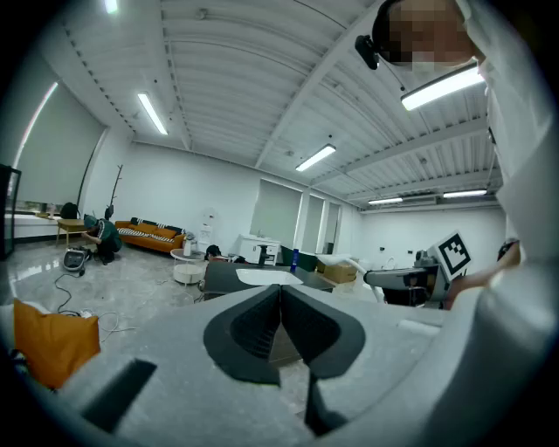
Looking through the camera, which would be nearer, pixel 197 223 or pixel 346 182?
pixel 197 223

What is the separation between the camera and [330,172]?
11.554 feet

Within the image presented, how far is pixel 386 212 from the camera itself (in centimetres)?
451.2

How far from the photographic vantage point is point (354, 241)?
5341mm

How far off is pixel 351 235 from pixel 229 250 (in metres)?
4.86

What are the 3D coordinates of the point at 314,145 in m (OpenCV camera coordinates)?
(0.735, -1.591, 2.491)

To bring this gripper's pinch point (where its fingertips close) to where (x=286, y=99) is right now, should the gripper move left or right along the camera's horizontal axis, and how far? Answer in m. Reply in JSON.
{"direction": "right", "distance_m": 0.085}

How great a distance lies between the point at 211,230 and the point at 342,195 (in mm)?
4748

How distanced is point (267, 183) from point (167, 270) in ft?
11.16

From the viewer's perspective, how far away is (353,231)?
17.463ft

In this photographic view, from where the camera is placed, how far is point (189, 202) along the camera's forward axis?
3.11 meters

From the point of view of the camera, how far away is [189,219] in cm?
310.9

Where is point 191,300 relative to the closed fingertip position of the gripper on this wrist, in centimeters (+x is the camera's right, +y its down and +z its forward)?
(-114.4, 97.8, 125.6)

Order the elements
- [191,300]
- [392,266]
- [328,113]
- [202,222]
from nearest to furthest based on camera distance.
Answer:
[191,300]
[328,113]
[202,222]
[392,266]

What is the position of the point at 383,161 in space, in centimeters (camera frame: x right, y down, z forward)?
(209.5, -121.3, 211.4)

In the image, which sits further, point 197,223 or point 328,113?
point 197,223

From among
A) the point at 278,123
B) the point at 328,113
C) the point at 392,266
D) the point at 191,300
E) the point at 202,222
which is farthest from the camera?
the point at 392,266

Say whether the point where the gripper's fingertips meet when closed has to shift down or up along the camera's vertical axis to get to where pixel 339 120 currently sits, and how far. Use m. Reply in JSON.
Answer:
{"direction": "up", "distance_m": 1.674}

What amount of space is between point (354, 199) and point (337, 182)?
1.16 meters

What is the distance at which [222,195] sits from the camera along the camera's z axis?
3452 mm

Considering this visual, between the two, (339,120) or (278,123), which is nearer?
(339,120)

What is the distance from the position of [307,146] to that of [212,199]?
2732mm

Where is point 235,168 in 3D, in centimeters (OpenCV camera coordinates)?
(-129.5, -153.1, 360.0)

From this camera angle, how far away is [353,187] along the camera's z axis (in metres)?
4.12

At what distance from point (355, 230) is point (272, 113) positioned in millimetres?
5433

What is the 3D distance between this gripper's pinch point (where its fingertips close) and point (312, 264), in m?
4.11

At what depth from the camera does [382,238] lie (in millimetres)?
4582
